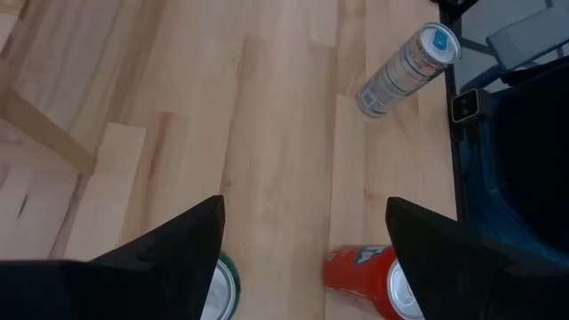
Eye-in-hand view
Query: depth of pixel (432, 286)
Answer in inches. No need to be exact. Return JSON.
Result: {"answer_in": 3}
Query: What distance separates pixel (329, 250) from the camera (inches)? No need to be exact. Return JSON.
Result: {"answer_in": 14}
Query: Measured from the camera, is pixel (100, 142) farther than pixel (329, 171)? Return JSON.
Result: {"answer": false}
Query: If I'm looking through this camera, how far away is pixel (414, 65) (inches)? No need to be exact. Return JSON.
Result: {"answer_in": 12}
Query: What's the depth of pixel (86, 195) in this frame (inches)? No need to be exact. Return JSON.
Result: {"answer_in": 12}
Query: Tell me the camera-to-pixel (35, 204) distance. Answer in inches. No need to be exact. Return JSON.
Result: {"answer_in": 11}
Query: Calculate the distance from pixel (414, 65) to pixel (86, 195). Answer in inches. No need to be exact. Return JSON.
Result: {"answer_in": 15}
